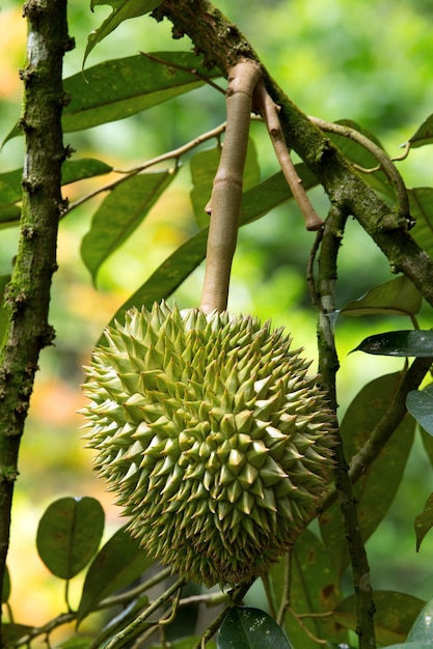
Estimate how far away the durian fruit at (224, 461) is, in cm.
142.4
